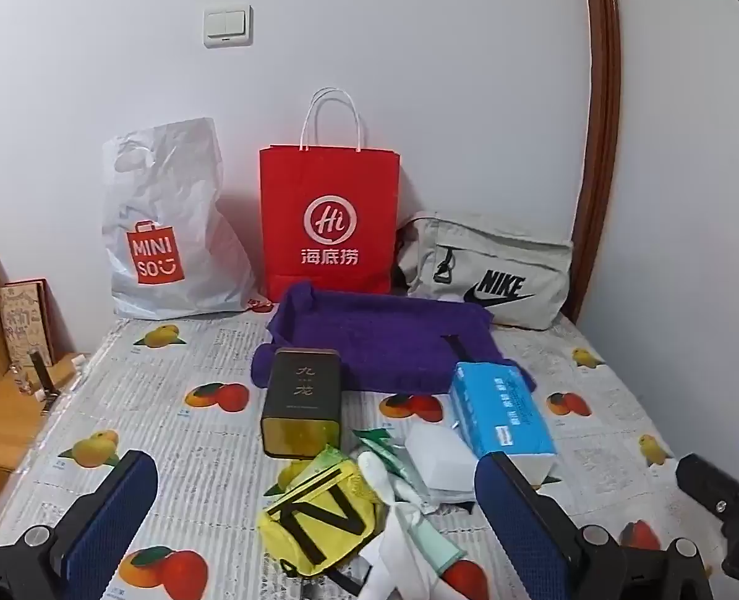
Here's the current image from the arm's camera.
Guess how far the purple towel tray near <373, 330> is from the lens. Use centimeters. -> Approximately 61.4 cm.
Camera-to-spot at pixel <469, 450> range? Use centimeters. -> It's 34.0 cm away.
What is the depth value of the red paper bag near <329, 220>? Use centimeters. -> The depth is 62.0 cm.
The blue tissue pack near <499, 411> and the white glove near <400, 560>: which of them is farther from the lens? -> The blue tissue pack is the farther one.
The dark tin box near <301, 404> vs the white Miniso bag near <169, 225>, which is nearer the lens? -> The dark tin box, I think.
The grey Nike bag near <490, 269> and the spot at pixel <133, 549>: which is further from the camera? -> The grey Nike bag near <490, 269>, I'd say.
need distance the purple towel tray near <373, 330> to the white sponge block near <438, 454>
Use centimeters. -> Somewhere around 31.1 cm.
